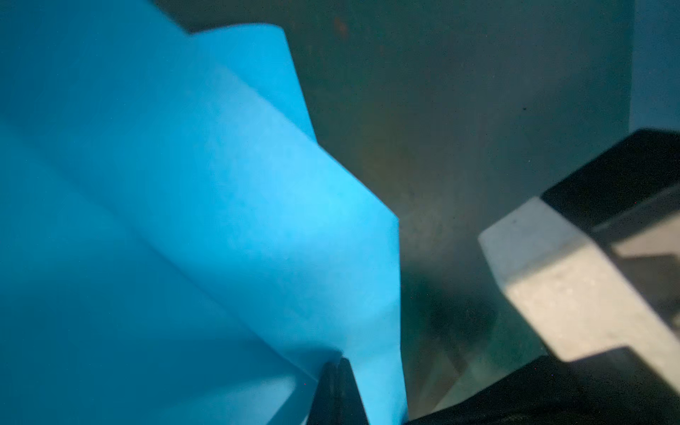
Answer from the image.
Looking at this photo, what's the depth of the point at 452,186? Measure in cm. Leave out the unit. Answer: 13.0
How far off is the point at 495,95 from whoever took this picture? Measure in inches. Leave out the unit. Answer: 5.6
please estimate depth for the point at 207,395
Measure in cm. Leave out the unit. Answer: 7.2
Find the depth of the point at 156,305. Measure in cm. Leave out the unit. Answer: 6.4
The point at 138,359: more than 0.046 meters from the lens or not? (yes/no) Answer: Yes
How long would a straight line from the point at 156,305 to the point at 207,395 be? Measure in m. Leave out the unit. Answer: 0.031
